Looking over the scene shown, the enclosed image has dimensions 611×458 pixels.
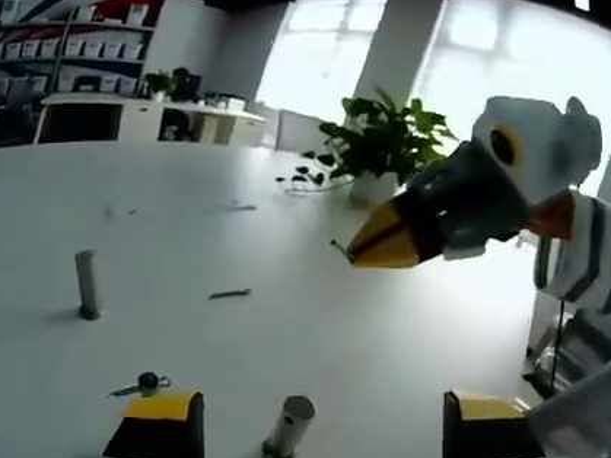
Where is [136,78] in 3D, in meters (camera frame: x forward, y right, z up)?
(4.053, -2.751, 2.528)

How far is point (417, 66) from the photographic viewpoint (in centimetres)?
238.2

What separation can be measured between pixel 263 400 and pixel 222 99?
392.9cm

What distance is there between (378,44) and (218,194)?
2807mm

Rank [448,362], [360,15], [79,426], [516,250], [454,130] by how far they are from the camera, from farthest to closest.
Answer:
[360,15]
[454,130]
[516,250]
[448,362]
[79,426]

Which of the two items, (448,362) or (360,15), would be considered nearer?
(448,362)

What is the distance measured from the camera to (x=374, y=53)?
2674 millimetres

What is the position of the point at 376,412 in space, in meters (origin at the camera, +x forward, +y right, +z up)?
(0.244, 0.066, -0.168)

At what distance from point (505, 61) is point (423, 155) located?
83.01 inches

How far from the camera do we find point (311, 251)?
1.710 ft

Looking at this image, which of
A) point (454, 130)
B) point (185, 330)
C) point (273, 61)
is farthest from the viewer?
point (273, 61)

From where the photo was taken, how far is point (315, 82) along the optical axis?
3446mm

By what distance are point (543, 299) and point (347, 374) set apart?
2.32 m

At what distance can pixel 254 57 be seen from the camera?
165.42 inches

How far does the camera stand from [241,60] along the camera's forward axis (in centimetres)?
440.7

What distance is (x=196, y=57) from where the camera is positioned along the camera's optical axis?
458.5 centimetres

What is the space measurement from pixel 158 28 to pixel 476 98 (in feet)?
15.63

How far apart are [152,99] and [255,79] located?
1.83 m

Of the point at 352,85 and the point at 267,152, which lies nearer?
the point at 267,152

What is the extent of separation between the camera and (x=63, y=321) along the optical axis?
0.719ft

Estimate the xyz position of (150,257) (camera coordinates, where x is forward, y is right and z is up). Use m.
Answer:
(0.364, -0.201, -0.033)

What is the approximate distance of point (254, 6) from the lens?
4.18 metres
